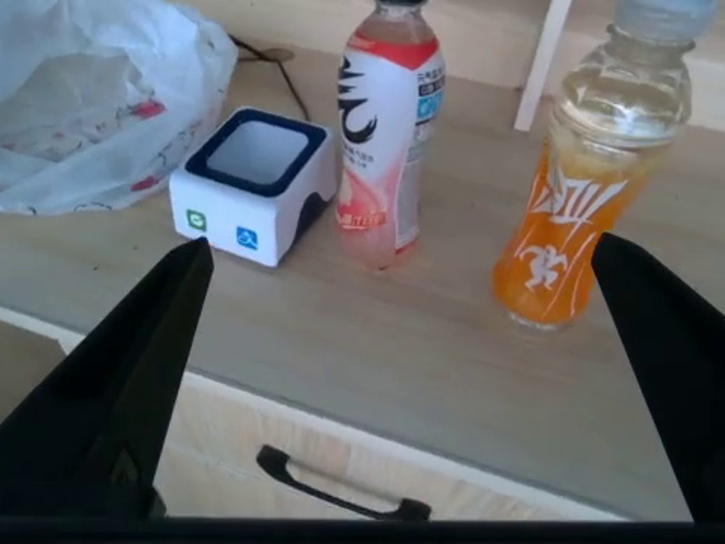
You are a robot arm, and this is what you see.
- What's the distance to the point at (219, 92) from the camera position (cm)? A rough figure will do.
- 51 centimetres
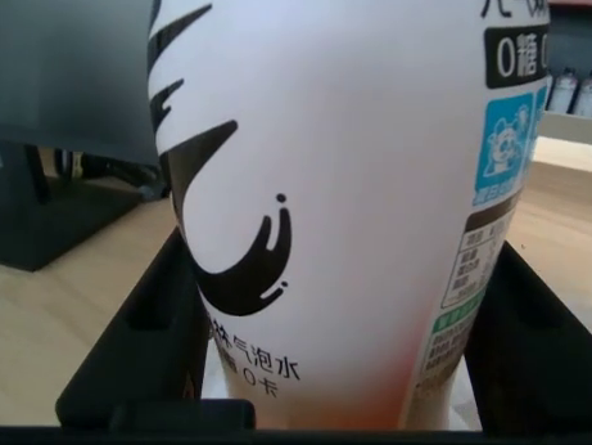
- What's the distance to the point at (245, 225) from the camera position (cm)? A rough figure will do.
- 7 centimetres
